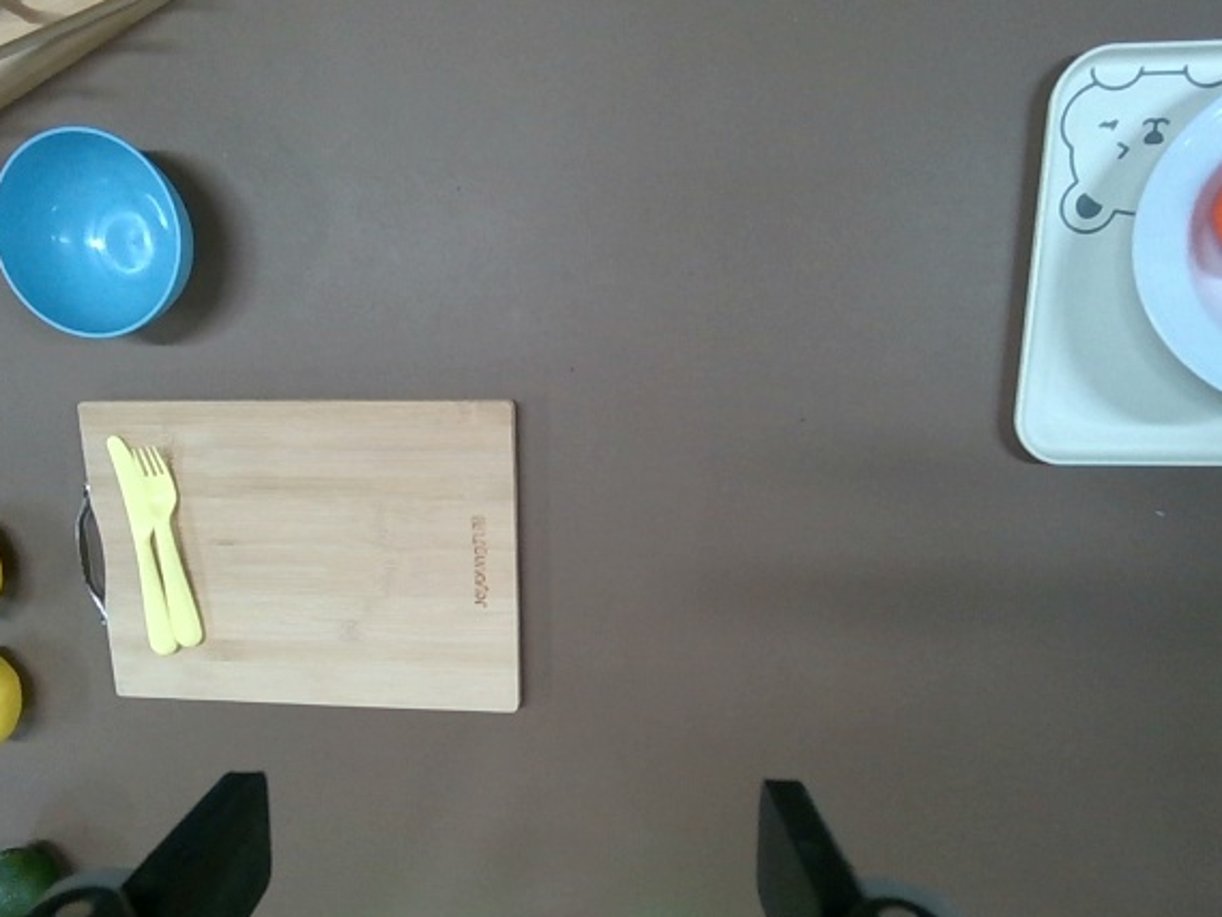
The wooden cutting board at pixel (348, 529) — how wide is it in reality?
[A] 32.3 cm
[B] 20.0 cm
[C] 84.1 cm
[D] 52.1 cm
A

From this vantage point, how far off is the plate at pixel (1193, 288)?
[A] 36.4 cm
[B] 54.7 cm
B

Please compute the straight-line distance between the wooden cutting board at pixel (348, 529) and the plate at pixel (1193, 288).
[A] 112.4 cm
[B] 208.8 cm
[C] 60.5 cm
C

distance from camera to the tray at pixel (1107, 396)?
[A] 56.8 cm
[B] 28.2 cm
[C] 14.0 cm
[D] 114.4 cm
A

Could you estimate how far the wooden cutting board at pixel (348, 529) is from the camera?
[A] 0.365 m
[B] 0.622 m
B

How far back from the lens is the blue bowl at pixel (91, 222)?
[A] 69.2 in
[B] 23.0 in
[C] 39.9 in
B

